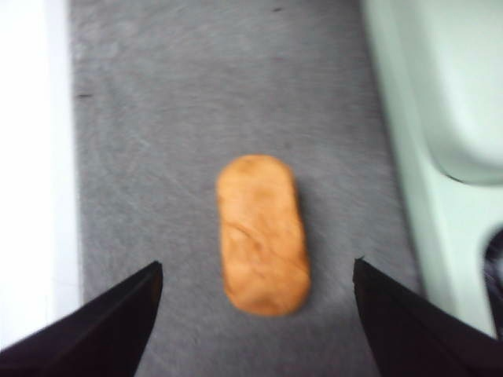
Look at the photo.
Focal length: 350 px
Operator: What is the true length of the orange-brown potato, not its size in pixels? No need to be exact. Reply in plain English.
Robot: Approximately 9 cm.
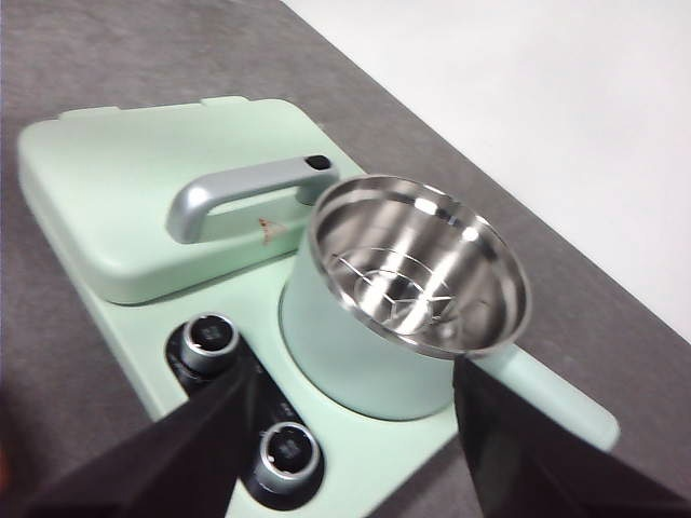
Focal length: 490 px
Operator: What is the true length of the lid at 104,172, not its size in pixels? No need to be exact. Reply in plain English.
Robot: Approximately 25 cm.
